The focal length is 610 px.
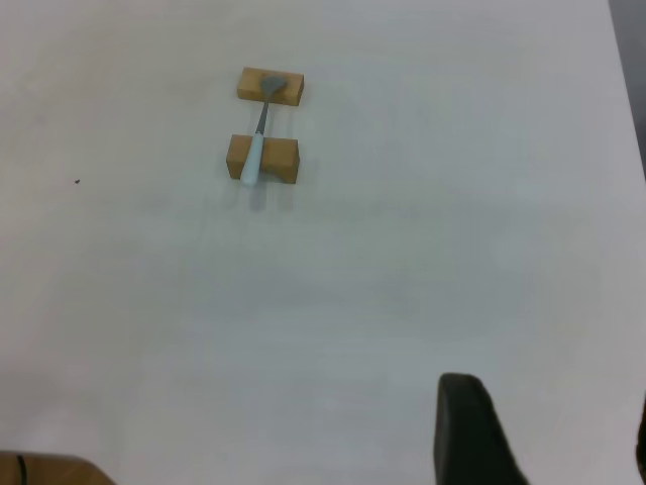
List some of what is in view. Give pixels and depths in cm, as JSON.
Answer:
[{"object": "spoon", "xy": [256, 142], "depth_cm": 54.7}]

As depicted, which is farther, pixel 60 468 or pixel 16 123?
pixel 16 123

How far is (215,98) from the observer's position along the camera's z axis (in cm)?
60.9

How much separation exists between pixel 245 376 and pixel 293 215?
14.9cm

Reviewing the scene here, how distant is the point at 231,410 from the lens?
46.4cm

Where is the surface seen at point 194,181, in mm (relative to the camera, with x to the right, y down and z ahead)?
(-113, -61, 563)

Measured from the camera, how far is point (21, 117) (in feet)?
1.97

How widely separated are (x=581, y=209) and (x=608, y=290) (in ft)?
0.25

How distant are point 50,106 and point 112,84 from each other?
0.205 feet

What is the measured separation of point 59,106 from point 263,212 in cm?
23.9

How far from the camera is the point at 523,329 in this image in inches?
19.25

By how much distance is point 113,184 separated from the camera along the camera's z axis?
0.56m

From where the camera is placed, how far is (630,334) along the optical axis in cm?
48.6

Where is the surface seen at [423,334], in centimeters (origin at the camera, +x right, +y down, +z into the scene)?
(8.4, 6.9, 48.9)

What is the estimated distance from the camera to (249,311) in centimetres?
50.1

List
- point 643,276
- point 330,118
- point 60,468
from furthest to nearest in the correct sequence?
point 330,118 → point 643,276 → point 60,468

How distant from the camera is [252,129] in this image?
59.0 centimetres

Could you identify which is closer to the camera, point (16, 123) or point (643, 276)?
point (643, 276)
